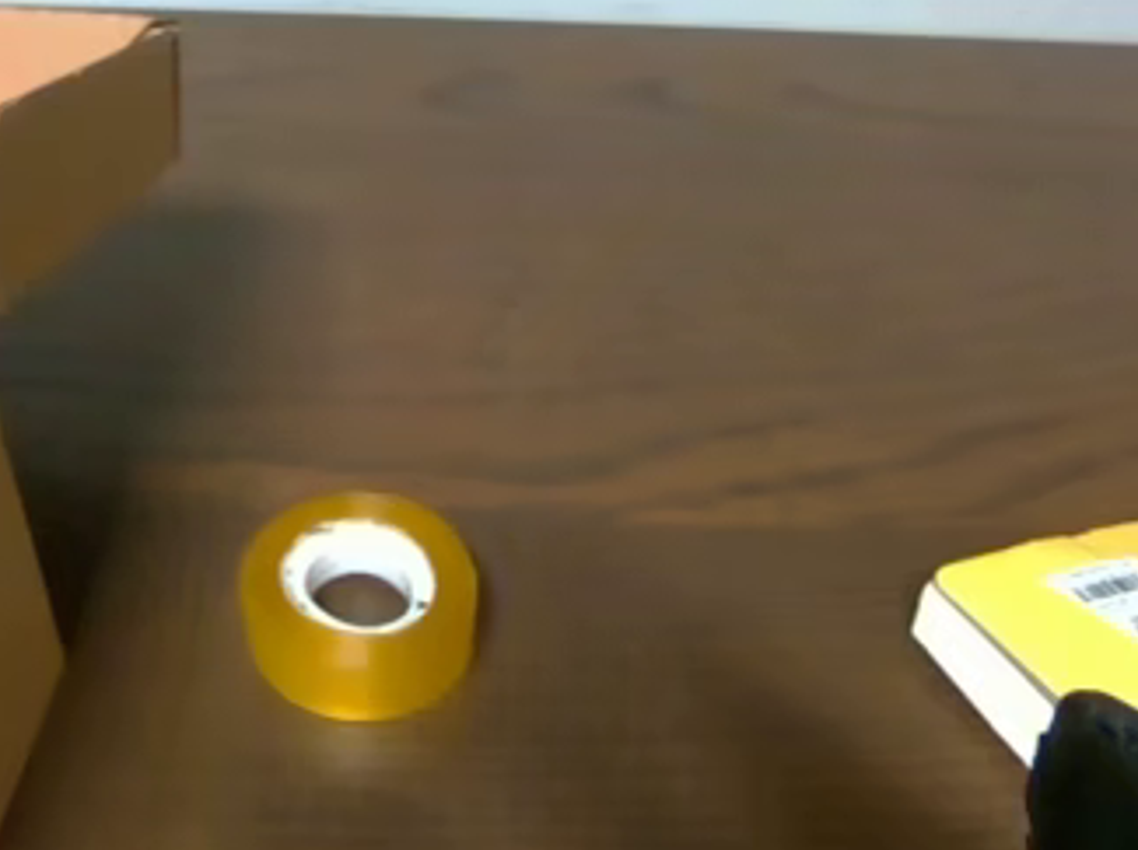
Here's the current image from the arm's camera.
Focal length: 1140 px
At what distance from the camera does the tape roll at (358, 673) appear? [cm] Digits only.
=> 24.9
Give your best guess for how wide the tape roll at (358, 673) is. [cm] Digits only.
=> 5.3
